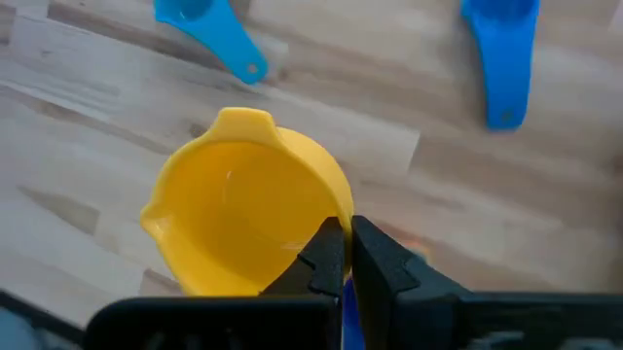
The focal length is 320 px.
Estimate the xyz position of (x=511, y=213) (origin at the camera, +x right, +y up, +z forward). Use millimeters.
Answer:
(170, -33, 274)

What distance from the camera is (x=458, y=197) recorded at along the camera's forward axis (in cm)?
28.2

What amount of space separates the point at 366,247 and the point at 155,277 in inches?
12.89

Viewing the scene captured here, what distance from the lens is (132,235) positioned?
338mm

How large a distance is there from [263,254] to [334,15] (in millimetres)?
247

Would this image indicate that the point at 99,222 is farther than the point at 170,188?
Yes

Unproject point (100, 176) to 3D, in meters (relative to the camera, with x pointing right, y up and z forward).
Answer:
(-0.237, -0.001, 0.343)

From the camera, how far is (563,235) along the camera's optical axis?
26.8 cm

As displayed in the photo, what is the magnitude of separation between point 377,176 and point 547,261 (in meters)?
0.163

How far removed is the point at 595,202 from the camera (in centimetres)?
26.3

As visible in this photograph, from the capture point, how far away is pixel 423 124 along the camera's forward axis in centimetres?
28.5

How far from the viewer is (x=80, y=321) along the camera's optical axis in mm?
352

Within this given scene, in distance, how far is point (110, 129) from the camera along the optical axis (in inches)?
13.38

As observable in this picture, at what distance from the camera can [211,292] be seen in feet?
0.390

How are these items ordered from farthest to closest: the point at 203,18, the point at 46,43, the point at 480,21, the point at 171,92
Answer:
the point at 46,43 → the point at 171,92 → the point at 203,18 → the point at 480,21

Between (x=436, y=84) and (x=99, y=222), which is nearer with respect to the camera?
(x=436, y=84)

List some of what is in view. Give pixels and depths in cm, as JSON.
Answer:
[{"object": "yellow measuring cup", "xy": [244, 208], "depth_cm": 14.0}]

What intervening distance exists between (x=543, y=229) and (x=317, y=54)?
255 mm
